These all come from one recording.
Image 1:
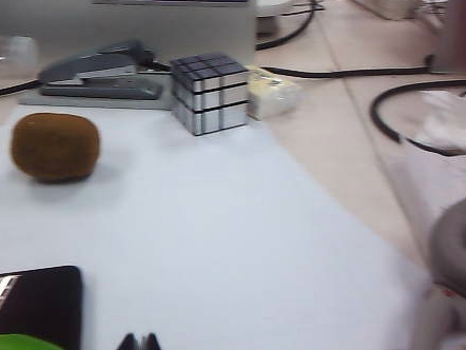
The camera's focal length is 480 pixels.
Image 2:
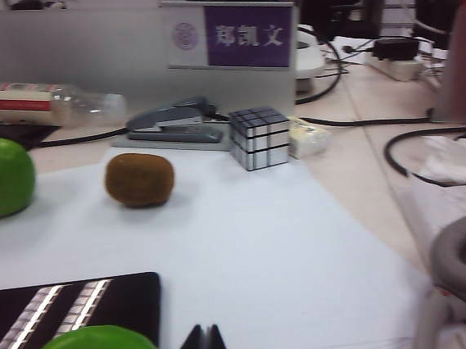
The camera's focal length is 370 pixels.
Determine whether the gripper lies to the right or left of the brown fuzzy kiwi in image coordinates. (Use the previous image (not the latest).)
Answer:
right
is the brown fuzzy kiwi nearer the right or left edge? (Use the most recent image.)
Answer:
left
